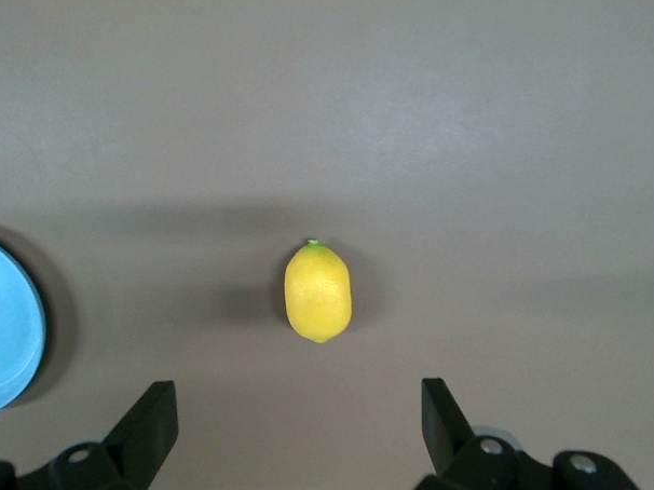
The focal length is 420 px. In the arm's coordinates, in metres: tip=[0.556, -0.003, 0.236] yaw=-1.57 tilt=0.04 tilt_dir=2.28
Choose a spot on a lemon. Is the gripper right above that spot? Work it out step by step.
Lemon: at (316, 278)
Spot straight below the gripper: (319, 272)
Error right in the image ≈ -0.003 m
Error up in the image ≈ -0.005 m
Image right, in the arm's axes = (cos(yaw), sin(yaw)) = (cos(-1.57), sin(-1.57)) = (0.001, -1.000)
Image up, in the arm's axes = (-sin(yaw), cos(yaw)) = (1.000, 0.001)
Move = error right × image right + error up × image up = -0.003 × (0.001, -1.000) + (-0.005) × (1.000, 0.001) = (-0.005, 0.003) m
Goal = tip + move = (0.556, -0.003) + (-0.005, 0.003) = (0.551, 0.000) m
Length of the move = √((-0.005)² + 0.003²) = 0.006 m
Lined up (within 0.02 m)? 0.006 < 0.02, so yes
